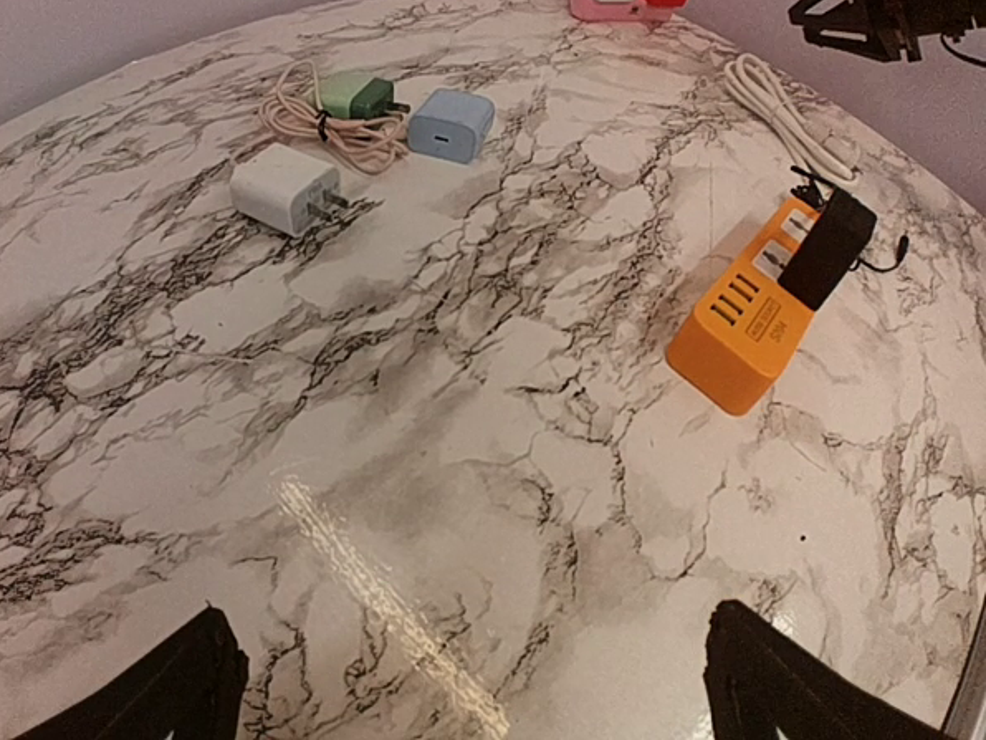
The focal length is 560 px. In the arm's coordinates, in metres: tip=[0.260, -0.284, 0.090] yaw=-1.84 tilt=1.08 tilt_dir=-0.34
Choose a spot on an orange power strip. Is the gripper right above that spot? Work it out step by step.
Orange power strip: at (738, 341)
Going straight down, the gripper lands at: (442, 677)
Gap right in the picture: about 0.120 m
Gap up in the picture: about 0.121 m
Picture right, in the arm's axes = (cos(yaw), sin(yaw)) = (cos(-1.84), sin(-1.84)) = (-0.266, -0.964)
Picture up, in the arm's axes = (-sin(yaw), cos(yaw)) = (0.964, -0.266)
Move = gap right * picture right + gap up * picture up = 0.120 * (-0.266, -0.964) + 0.121 * (0.964, -0.266) = (0.085, -0.148) m
New position = tip + move = (0.260, -0.284) + (0.085, -0.148) = (0.345, -0.432) m
Distance to move = sqrt(0.085^2 + (-0.148)^2) = 0.171 m
Lined up (within 0.02 m)? 0.171 >= 0.02, so no
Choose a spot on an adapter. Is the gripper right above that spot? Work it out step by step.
Adapter: at (285, 189)
Going straight down, the gripper lands at: (442, 677)
Gap right in the picture: about -0.082 m
Gap up in the picture: about 0.203 m
Picture right, in the arm's axes = (cos(yaw), sin(yaw)) = (cos(-1.84), sin(-1.84)) = (-0.266, -0.964)
Picture up, in the arm's axes = (-sin(yaw), cos(yaw)) = (0.964, -0.266)
Move = gap right * picture right + gap up * picture up = -0.082 * (-0.266, -0.964) + 0.203 * (0.964, -0.266) = (0.218, 0.025) m
New position = tip + move = (0.260, -0.284) + (0.218, 0.025) = (0.478, -0.259) m
Distance to move = sqrt(0.218^2 + 0.025^2) = 0.219 m
Lined up (within 0.02 m)? 0.219 >= 0.02, so no
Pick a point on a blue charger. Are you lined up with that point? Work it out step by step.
Blue charger: at (450, 126)
Going straight down, the gripper lands at: (442, 677)
Gap right in the picture: about -0.003 m
Gap up in the picture: about 0.276 m
Picture right, in the arm's axes = (cos(yaw), sin(yaw)) = (cos(-1.84), sin(-1.84)) = (-0.266, -0.964)
Picture up, in the arm's axes = (-sin(yaw), cos(yaw)) = (0.964, -0.266)
Move = gap right * picture right + gap up * picture up = -0.003 * (-0.266, -0.964) + 0.276 * (0.964, -0.266) = (0.267, -0.071) m
New position = tip + move = (0.260, -0.284) + (0.267, -0.071) = (0.527, -0.355) m
Distance to move = sqrt(0.267^2 + (-0.071)^2) = 0.276 m
Lined up (within 0.02 m)? 0.276 >= 0.02, so no
